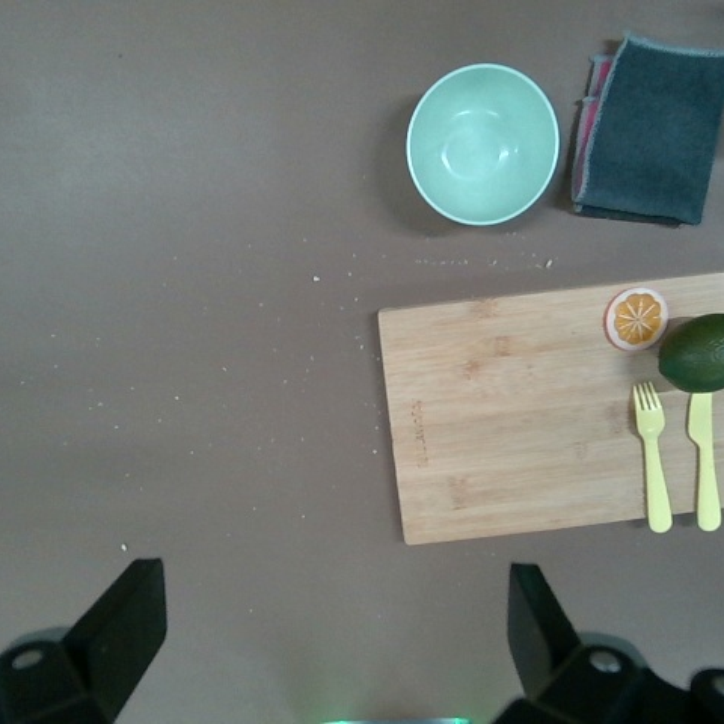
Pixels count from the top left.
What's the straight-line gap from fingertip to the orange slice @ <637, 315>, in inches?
about 17.6 inches
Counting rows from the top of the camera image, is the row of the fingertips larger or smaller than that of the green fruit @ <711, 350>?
larger
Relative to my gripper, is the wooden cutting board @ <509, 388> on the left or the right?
right
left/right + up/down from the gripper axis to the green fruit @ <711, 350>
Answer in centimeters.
28.7 centimeters right, then 3.4 centimeters up
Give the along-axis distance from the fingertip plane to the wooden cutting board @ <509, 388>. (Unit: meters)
about 0.380 meters
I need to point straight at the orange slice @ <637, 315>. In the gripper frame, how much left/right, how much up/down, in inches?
9.7 inches right, then 2.4 inches up
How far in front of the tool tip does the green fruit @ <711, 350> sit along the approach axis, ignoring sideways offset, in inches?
about 12.6 inches
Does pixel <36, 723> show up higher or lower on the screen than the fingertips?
lower
